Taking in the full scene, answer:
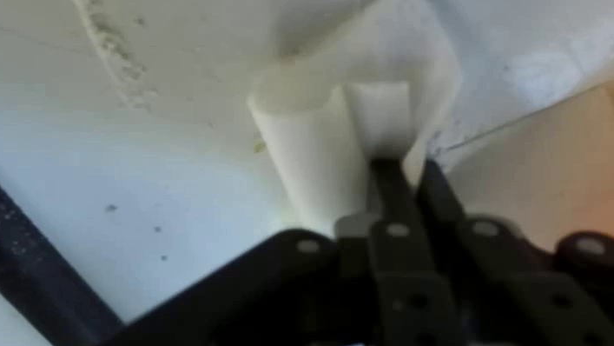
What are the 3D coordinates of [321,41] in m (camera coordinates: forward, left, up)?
(0.152, -0.003, 0.032)

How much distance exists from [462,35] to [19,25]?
10.5 cm

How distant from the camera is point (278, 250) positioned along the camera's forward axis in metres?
0.119

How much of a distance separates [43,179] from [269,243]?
77mm

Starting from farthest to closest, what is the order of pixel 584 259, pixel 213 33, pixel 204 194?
pixel 204 194
pixel 213 33
pixel 584 259

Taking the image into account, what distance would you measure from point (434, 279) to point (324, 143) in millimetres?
61

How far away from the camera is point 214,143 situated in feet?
0.538

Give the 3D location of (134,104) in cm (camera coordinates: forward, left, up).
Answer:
(15.6, 4.3, 1.7)

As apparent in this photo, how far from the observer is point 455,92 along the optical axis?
16.2 cm

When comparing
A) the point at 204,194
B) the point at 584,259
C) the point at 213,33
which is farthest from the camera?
the point at 204,194

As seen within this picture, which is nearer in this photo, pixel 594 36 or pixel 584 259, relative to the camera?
pixel 584 259

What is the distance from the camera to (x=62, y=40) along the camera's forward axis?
0.146 metres

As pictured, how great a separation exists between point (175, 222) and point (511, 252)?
0.092 metres

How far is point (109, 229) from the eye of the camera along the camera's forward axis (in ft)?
0.577

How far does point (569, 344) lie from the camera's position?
3.57 inches

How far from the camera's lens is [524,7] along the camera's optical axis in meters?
0.153

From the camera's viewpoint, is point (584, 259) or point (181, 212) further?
point (181, 212)

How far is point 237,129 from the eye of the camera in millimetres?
163

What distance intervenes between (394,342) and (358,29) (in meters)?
0.082

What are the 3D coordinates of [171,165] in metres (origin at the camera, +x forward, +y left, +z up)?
(0.167, 0.036, 0.002)

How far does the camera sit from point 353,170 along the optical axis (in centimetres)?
16.4

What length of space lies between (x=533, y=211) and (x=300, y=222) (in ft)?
0.218

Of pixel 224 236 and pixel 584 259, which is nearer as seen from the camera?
pixel 584 259
